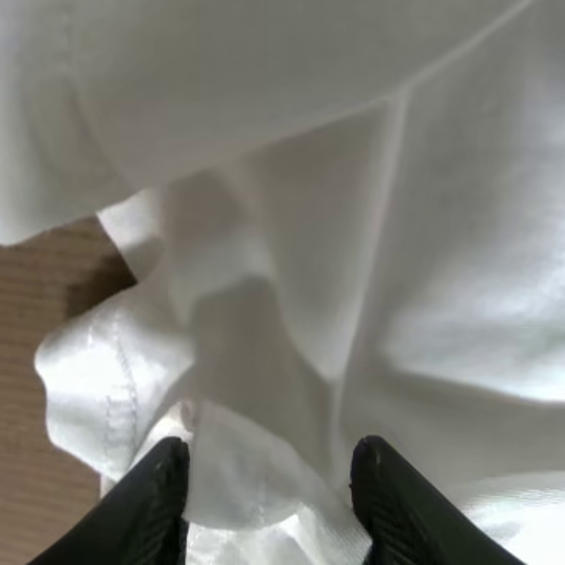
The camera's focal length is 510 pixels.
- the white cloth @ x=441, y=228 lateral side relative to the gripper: right
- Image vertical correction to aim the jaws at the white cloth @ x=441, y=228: up
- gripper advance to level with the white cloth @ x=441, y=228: 17 mm
